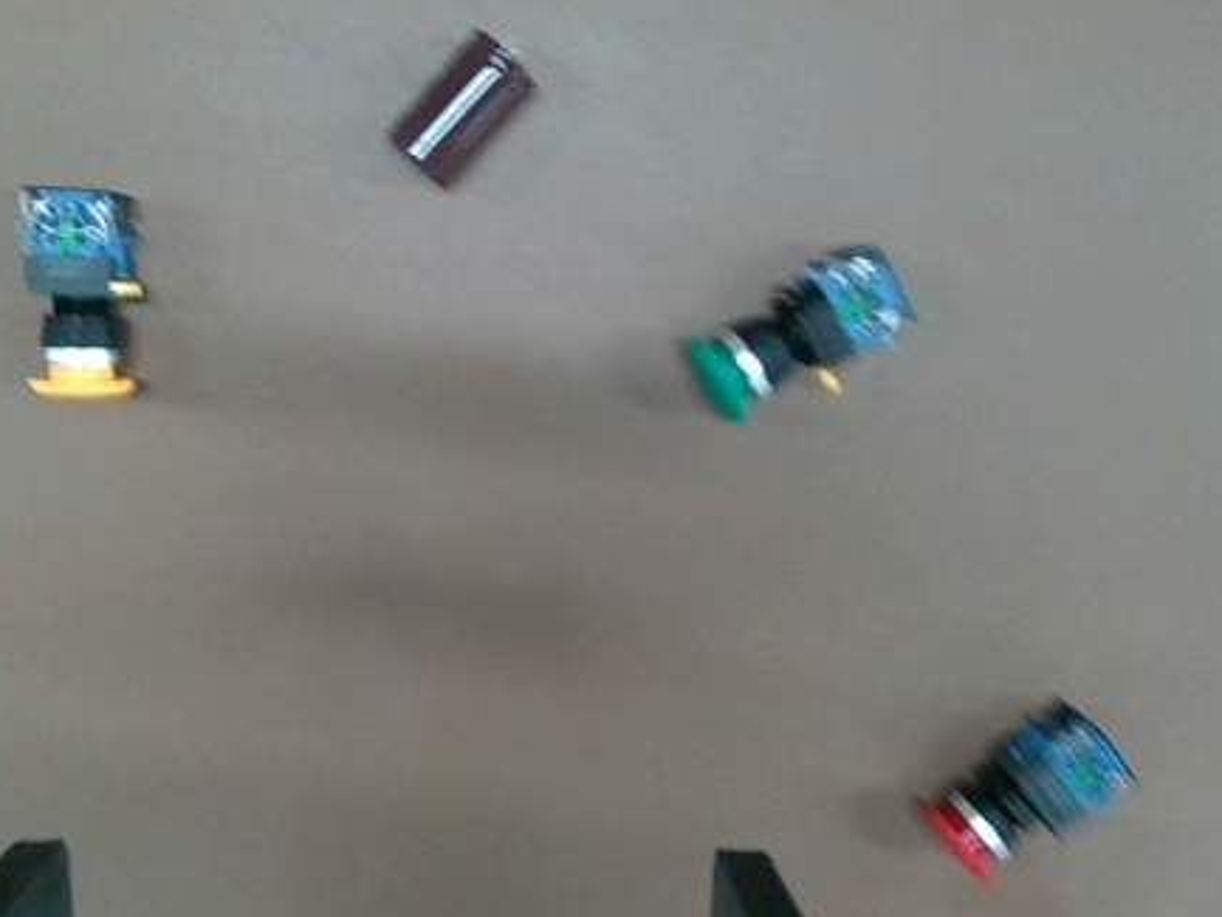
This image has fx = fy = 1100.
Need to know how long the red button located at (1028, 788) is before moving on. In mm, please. It's 78 millimeters long.
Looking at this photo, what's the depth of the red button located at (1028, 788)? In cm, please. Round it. I'd estimate 45 centimeters.
